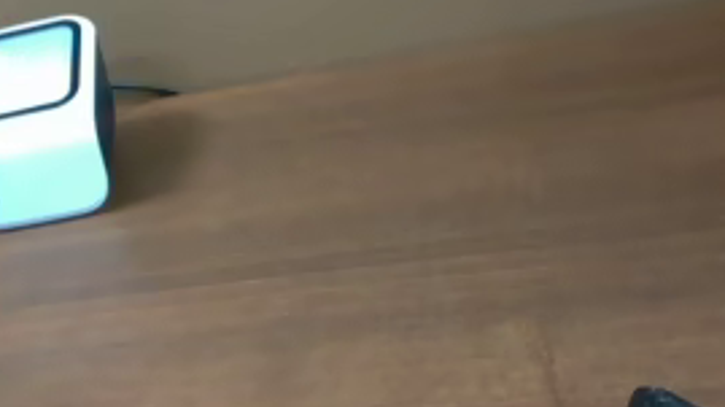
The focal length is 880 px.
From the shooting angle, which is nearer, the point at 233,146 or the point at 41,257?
the point at 41,257

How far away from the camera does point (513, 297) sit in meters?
0.396

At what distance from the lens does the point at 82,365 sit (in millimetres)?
392

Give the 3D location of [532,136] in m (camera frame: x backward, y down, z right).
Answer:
(-0.507, -0.038, 0.091)

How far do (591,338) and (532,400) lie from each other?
0.041 metres

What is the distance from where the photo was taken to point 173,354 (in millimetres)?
393

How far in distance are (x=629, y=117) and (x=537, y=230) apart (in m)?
0.115

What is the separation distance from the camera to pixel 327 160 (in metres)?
0.519

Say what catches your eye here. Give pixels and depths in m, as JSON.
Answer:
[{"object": "small cube", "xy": [36, 125], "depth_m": 0.480}]

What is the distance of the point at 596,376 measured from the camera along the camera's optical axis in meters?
0.355

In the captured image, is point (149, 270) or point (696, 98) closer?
point (149, 270)

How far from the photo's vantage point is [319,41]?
61.7 cm

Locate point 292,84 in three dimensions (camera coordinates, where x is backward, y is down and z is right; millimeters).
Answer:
(-613, -83, -50)

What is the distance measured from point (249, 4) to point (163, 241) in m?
0.206

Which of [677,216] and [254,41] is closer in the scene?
[677,216]

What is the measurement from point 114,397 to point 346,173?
7.44 inches

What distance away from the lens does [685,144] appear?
1.578ft

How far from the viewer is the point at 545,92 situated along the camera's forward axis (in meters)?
0.548
